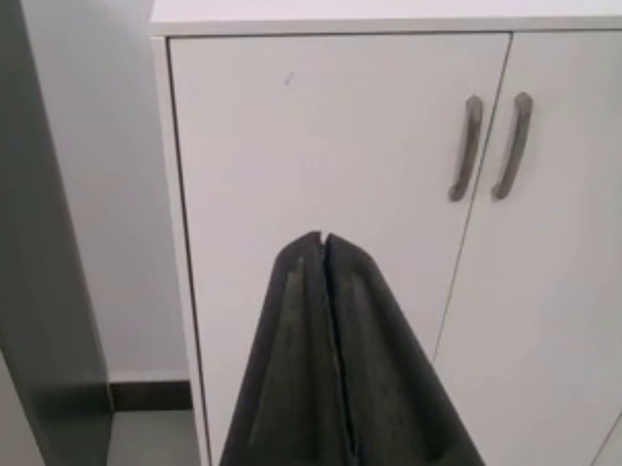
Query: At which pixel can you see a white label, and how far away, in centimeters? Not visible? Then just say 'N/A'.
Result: N/A
